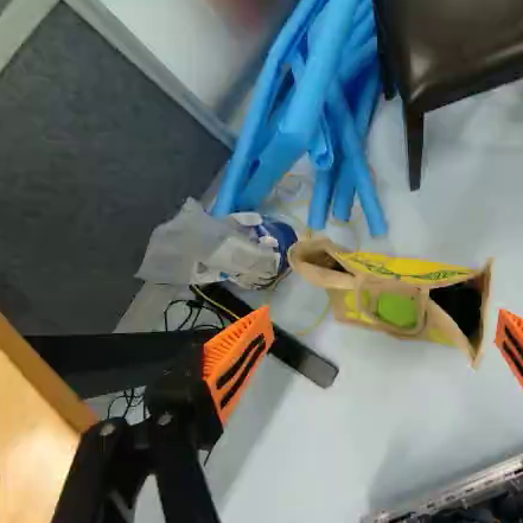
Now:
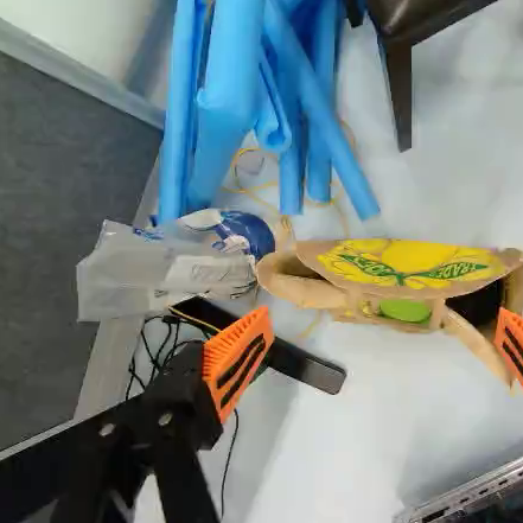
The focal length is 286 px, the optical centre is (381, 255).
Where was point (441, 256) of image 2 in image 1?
[432, 268]
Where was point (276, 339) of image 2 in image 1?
[281, 333]
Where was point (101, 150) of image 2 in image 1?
[185, 155]
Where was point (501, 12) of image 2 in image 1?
[498, 101]
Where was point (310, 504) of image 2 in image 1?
[283, 500]
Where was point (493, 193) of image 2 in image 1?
[482, 231]
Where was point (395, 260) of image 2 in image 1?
[394, 267]
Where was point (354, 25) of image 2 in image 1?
[387, 98]
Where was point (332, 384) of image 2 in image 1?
[325, 379]
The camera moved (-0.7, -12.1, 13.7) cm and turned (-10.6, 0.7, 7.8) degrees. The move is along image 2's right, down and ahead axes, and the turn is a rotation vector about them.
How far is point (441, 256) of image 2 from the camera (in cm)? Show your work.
Same point in image 1: (432, 268)
Lens distortion: small
Corrected for the turn = (432, 268) rotated by (10.6, -0.7, -7.8) degrees = (427, 208)
Parallax in y = 208 - 256 = -48 px
Pixels from centre = 208 - 255 = -47 px
Depth = (focal length * move down - pixels from centre * move ahead) / parallax = (286 * (-12.1) - (-47) * 13.7) / (-48) = (-3460.6 - (-643.9)) / (-48) = -2816.7 / (-48) = 58.7 cm
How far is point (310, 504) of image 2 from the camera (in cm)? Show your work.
Same point in image 1: (283, 500)
Lens distortion: small
Corrected for the turn = (283, 500) rotated by (10.6, -0.7, -7.8) degrees = (318, 430)
Parallax in y = 430 - 504 = -74 px
Pixels from centre = 430 - 255 = 175 px
Depth = (focal length * move down - pixels from centre * move ahead) / parallax = (286 * (-12.1) - 175 * 13.7) / (-74) = (-3460.6 - 2397.5) / (-74) = -5858.1 / (-74) = 79.2 cm
